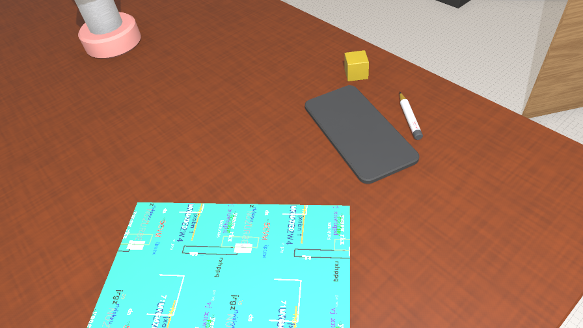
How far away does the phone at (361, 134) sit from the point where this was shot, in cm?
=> 51.9 centimetres
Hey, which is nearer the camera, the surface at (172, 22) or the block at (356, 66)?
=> the block at (356, 66)
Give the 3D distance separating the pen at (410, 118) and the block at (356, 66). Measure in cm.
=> 11.2 centimetres
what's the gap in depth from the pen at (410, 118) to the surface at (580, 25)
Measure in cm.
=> 98.5 centimetres
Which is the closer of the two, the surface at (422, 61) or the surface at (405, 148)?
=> the surface at (405, 148)
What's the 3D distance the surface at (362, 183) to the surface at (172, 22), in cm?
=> 48.8 centimetres
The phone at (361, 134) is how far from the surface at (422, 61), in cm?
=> 180.8 centimetres
